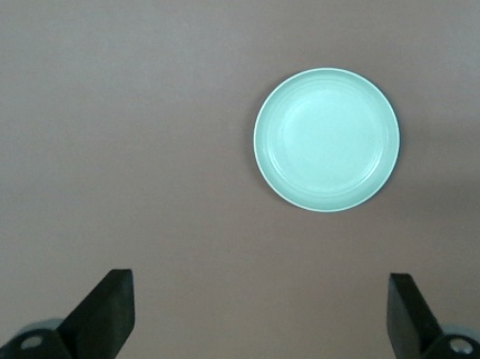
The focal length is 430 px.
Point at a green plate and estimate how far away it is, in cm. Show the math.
Position in the image: (326, 135)
Edges: (254, 140), (399, 140)
Apparent size = 399 - 254 = 145 px
Real size: about 19.9 cm
Depth = focal length * real size / apparent size = 430 * 19.9 / 145 = 59.0 cm
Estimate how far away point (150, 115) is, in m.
0.621
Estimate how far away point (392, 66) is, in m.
0.606
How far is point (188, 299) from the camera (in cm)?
65.0
